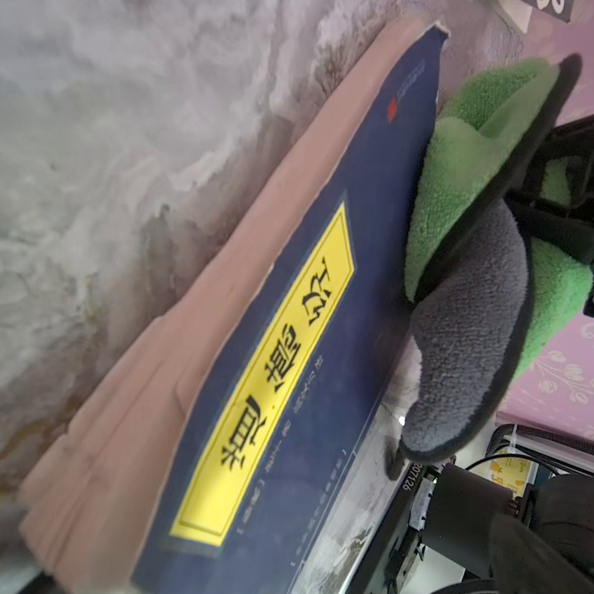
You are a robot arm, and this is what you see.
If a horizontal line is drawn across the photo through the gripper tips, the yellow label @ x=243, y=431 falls above it.
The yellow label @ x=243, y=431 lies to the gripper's left.
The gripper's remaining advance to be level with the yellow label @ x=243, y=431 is 18 millimeters.
